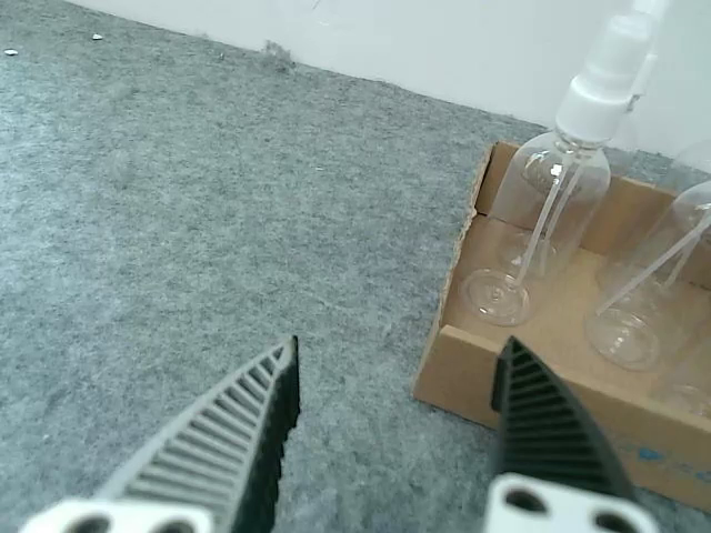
Pixel <181, 433> closer than pixel <554, 244>?
yep
Which of the two, pixel <350, 323> or pixel <34, 109>, is further from the camera?
Pixel <34, 109> is the farther one.
Could you work out the distance between pixel <34, 109> and pixel <181, 433> in cm? Roughly is fine.
That's roughly 35 cm.
Pixel <3, 444> is how far from the camera in cm? Roughly is fine.
I'd say 19 cm.
Is pixel <62, 431> more than 9.7 cm from where the picture was taken?
yep
depth of pixel <658, 294>
Answer in cm. Roughly is fine.
It's about 29 cm away.
What's the distance between pixel <350, 323> and pixel <554, 244> in cm? Roughly is fine.
About 11 cm apart.
